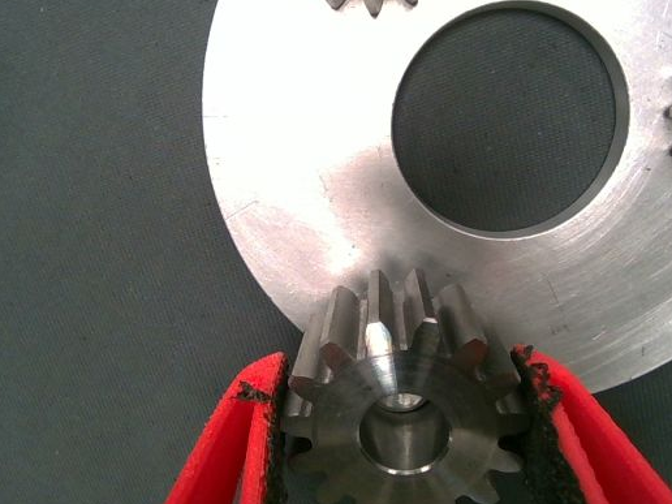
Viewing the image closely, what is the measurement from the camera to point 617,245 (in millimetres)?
111

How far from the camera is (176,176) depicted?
0.126m

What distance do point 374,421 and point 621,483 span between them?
3.9 cm

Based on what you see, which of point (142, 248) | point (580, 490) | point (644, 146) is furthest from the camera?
point (142, 248)

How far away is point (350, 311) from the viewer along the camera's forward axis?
3.73 inches

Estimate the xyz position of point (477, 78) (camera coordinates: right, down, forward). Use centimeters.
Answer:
(3.2, -3.9, 11.1)

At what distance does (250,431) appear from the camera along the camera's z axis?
8.0 centimetres

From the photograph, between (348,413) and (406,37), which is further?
(406,37)

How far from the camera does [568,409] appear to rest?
0.077 meters

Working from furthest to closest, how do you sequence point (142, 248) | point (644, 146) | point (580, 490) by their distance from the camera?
1. point (142, 248)
2. point (644, 146)
3. point (580, 490)

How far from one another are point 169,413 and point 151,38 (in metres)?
0.100

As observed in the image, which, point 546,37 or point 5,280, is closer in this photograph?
point 546,37

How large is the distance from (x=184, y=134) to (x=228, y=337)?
0.054 meters

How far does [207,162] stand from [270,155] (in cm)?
1.5

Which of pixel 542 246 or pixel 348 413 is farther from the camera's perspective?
pixel 542 246

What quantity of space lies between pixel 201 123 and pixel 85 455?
10.6cm

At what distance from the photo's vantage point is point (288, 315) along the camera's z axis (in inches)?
4.94

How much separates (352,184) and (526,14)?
54 mm

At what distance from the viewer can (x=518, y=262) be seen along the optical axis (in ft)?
0.380

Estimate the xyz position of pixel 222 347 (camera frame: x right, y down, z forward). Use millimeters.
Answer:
(-31, 26, 137)

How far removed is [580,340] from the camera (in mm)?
118

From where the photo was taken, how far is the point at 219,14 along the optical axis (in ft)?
0.358

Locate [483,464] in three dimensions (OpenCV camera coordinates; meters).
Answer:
(0.025, 0.036, 0.084)
